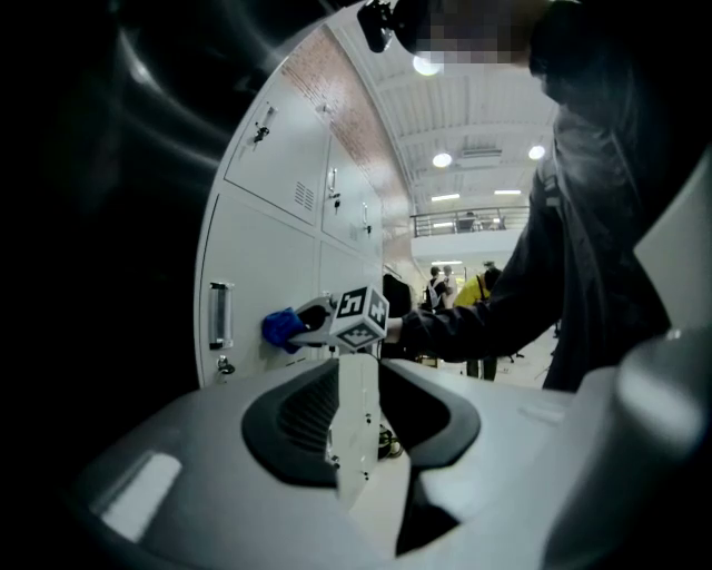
how far away is point (x=228, y=370) from the camera in this shot
Report lengths in meters. Answer in a sentence. Point (x=228, y=370) has a depth from the camera of 0.22 meters.
If I'm looking through this camera, how far away is point (x=429, y=183)? Report lengths in meters. Answer in a sentence. The range from the camera to point (x=429, y=183) is 3.70 meters.
What's the z-distance of point (x=421, y=138) from the camera? Report lengths in meters. Answer in a sentence. The distance between the lens and point (x=421, y=138) is 2.83 meters.
When you look at this picture and think about how far things are from the camera, which would you say is nearer, point (x=261, y=346) or point (x=229, y=269)? Answer in a sentence. Of the two, point (x=261, y=346) and point (x=229, y=269), the one nearest the camera is point (x=229, y=269).
